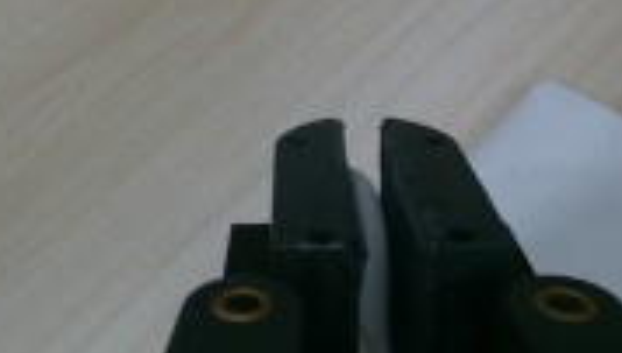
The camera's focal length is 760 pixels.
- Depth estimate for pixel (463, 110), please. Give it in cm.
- approximately 23.9 cm
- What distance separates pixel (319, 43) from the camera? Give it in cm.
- approximately 24.7 cm
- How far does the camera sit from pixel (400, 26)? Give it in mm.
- approximately 248 mm
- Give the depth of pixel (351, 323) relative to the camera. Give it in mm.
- approximately 82 mm
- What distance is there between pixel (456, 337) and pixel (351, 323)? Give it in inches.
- approximately 0.4 in
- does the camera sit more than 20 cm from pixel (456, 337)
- nope
